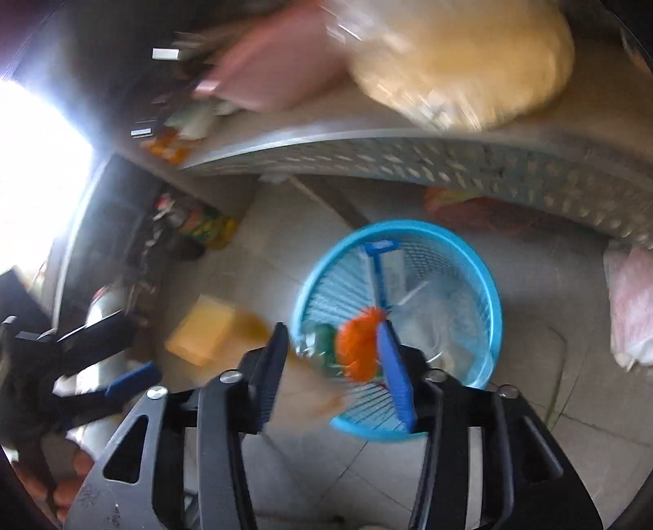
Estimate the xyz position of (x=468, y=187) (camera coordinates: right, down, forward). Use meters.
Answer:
(0.088, -0.053, 0.141)

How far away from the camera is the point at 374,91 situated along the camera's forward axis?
0.15 m

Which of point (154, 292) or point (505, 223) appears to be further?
point (154, 292)

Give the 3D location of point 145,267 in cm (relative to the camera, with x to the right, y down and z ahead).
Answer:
(-109.7, -0.5, 116.8)

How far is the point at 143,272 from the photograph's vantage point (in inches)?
46.05

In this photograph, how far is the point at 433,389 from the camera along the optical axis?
0.223ft

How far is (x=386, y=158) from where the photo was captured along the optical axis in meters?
0.16

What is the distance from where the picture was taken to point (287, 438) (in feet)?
1.68

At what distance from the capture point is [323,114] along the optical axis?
205 millimetres

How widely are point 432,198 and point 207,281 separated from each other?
0.93 metres

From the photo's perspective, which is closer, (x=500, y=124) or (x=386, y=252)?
(x=500, y=124)

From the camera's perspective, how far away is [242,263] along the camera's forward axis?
85.6 centimetres

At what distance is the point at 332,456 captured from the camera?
436 mm

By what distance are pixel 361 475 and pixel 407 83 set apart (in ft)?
1.97

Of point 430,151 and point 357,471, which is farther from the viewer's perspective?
point 357,471

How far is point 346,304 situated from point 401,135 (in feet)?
0.92

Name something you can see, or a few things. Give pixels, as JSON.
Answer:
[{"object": "blurred yellow carton", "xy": [204, 330]}, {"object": "orange cap", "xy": [359, 347]}, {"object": "blue mesh basket", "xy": [408, 223]}]

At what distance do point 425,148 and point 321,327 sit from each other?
22.7 cm
